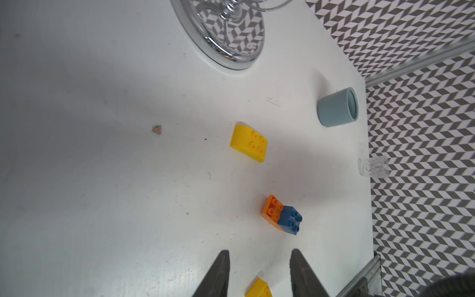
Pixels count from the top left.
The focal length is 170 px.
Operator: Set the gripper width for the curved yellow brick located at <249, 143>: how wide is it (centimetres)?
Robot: About 4 cm across.
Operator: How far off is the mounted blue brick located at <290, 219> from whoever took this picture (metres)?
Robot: Maybe 0.27 m.
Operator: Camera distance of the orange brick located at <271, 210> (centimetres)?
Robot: About 27 cm.
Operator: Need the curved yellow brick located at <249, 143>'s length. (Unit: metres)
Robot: Probably 0.06 m.
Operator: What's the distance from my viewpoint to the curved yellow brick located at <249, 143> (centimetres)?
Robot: Maybe 25 cm.
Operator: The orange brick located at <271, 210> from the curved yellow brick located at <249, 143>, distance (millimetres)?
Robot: I get 107 mm.
